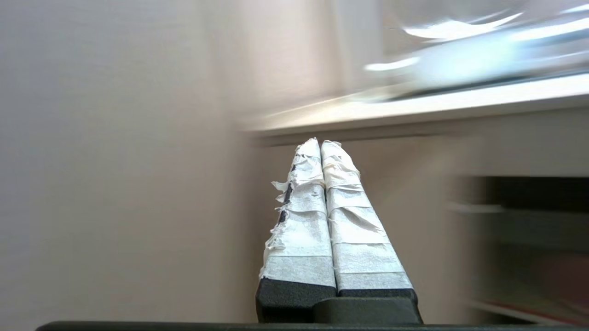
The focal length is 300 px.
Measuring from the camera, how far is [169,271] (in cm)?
55.6

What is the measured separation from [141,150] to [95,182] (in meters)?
0.084

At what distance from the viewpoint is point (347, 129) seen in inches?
20.57

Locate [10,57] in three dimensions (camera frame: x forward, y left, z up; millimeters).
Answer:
(372, 361, 142)

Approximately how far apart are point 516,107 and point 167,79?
1.746ft

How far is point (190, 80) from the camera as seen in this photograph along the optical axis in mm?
552

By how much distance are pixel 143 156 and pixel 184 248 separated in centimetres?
19.7

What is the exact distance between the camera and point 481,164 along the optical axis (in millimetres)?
435

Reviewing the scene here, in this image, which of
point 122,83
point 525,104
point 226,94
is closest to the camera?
point 525,104

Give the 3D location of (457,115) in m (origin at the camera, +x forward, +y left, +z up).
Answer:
(0.422, -0.230, 0.077)

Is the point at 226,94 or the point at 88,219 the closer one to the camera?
the point at 88,219

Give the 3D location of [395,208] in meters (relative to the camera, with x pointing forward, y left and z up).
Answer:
(0.525, -0.176, -0.069)

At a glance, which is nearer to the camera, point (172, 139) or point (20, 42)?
point (20, 42)

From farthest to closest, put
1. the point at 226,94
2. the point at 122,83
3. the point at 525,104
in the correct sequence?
the point at 226,94
the point at 122,83
the point at 525,104

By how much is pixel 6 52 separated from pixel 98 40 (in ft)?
0.351

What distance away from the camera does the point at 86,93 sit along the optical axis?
433mm

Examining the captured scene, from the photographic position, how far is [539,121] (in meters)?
0.384

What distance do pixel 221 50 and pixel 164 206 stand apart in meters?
0.323

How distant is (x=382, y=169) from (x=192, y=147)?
0.353 metres

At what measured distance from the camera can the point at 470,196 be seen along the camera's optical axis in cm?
45.2

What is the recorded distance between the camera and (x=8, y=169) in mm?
380

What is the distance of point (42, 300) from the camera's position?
0.415m

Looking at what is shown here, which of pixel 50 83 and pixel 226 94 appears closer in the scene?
pixel 50 83
